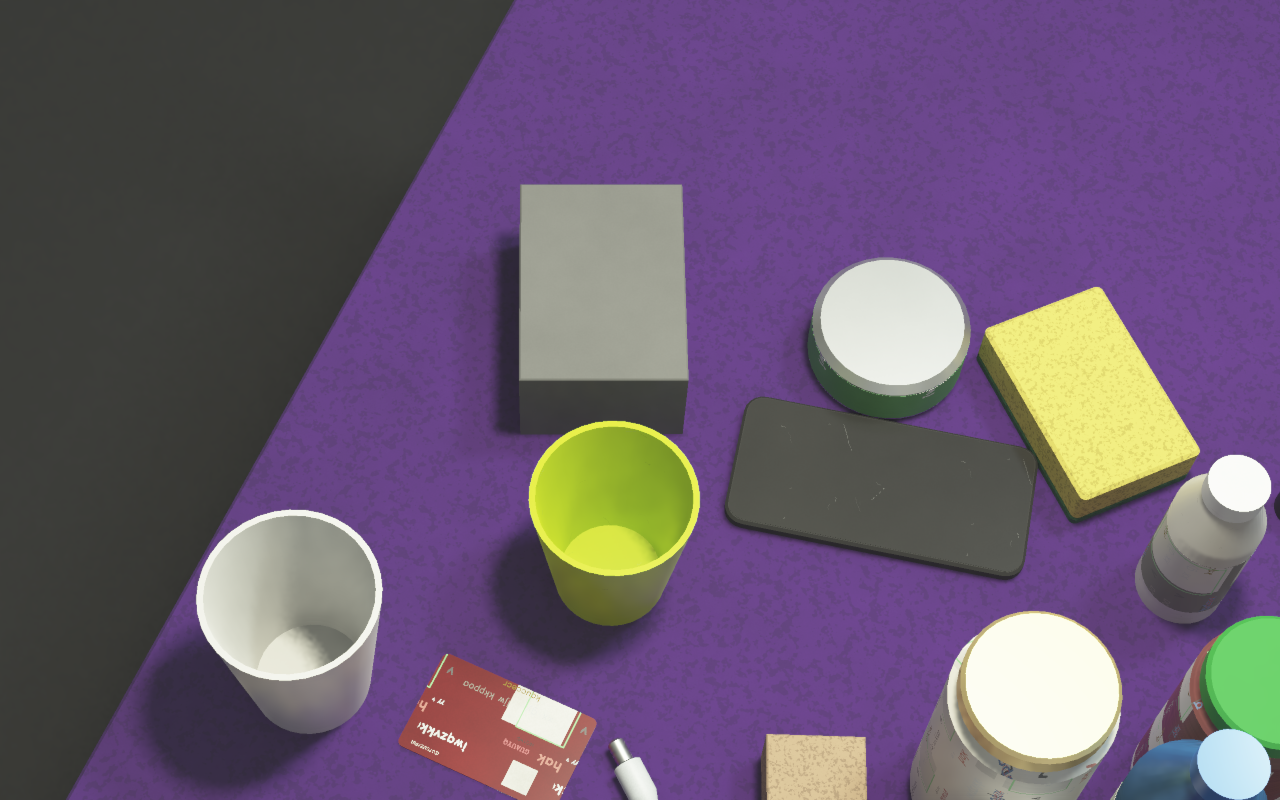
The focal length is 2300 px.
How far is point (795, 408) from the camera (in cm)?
123.3
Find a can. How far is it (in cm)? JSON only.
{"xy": [888, 337], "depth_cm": 122.4}
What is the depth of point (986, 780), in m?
1.029
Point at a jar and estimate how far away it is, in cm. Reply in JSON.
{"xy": [1021, 714], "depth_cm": 100.8}
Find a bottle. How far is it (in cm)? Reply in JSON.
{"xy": [1204, 540], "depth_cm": 111.4}
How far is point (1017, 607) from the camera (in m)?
1.192
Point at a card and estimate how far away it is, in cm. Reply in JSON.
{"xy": [497, 731], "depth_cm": 115.1}
